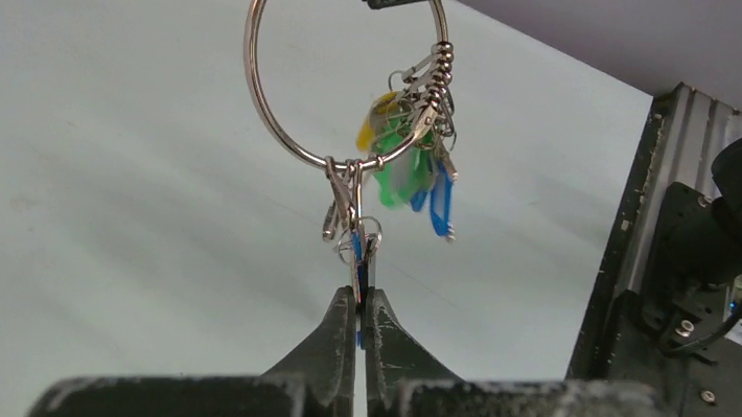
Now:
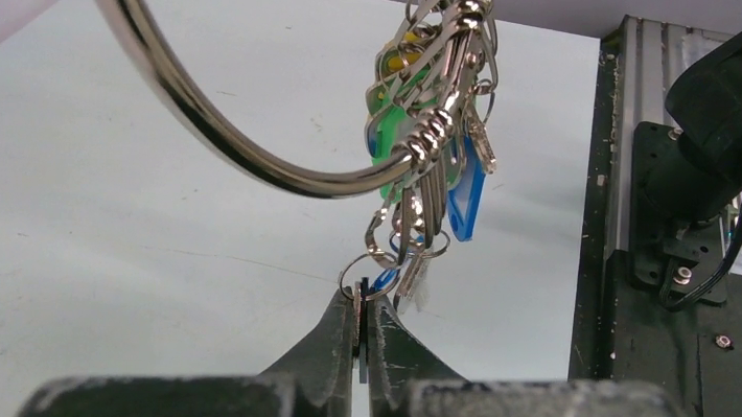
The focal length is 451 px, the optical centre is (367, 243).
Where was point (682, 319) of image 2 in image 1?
[675, 367]
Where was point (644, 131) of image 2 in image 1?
[675, 190]
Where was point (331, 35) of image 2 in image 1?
[405, 24]
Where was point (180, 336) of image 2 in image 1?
[208, 261]
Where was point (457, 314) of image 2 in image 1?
[471, 309]
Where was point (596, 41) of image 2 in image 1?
[649, 98]
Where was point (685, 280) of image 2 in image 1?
[685, 333]
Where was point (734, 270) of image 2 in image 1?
[730, 336]
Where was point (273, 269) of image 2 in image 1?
[308, 223]
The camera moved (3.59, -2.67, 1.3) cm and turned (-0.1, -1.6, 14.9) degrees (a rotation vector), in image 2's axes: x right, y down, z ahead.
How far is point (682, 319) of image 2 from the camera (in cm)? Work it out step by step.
In image 1: (675, 367)
Lens distortion: small
Without the rotation = (675, 367) rotated by (0.1, 1.6, -14.9) degrees = (716, 282)
Shift in y = 282 - 319 = -37 px
Pixels from centre = 282 - 243 = 39 px
Depth = (focal length * move down - pixels from centre * move ahead) / shift = (451 * (-2.67) - 39 * 1.3) / (-37) = (-1204.17 - 50.7) / (-37) = -1254.87 / (-37) = 33.9 cm
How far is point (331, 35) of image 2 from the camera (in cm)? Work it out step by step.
In image 1: (405, 24)
Lens distortion: small
Without the rotation = (405, 24) rotated by (0.1, 1.6, -14.9) degrees = (360, 19)
Shift in x = 360 - 331 = 29 px
Pixels from centre = 360 - 367 = -7 px
Depth = (focal length * move right - pixels from centre * move ahead) / shift = (451 * 3.59 - (-7) * 1.3) / 29 = (1619.09 - (-9.1)) / 29 = 1628.19 / 29 = 56.1 cm
